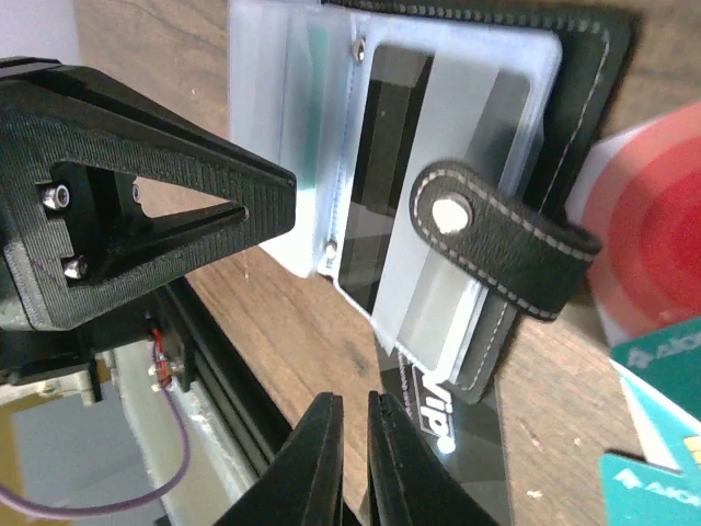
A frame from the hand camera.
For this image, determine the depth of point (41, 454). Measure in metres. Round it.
3.09 m.
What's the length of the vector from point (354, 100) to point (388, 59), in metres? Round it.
0.02 m.
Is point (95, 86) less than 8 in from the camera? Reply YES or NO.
YES.
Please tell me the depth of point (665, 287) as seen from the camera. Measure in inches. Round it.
3 in.
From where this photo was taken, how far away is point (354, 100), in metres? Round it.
0.14 m.
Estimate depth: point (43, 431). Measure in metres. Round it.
3.16 m.
